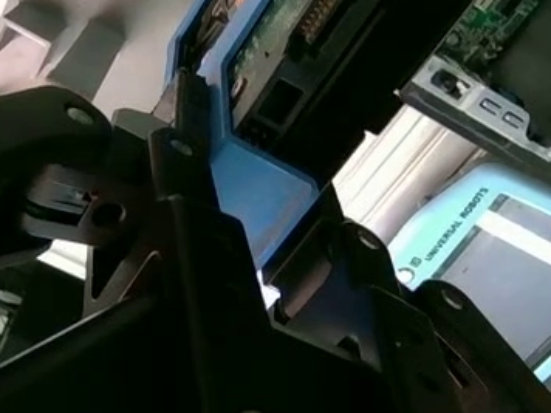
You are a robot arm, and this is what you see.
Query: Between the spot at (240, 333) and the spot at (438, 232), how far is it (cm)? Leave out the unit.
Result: 47.4
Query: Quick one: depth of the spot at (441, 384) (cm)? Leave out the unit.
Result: 9.4
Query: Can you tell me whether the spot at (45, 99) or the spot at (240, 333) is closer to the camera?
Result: spot at (240, 333)
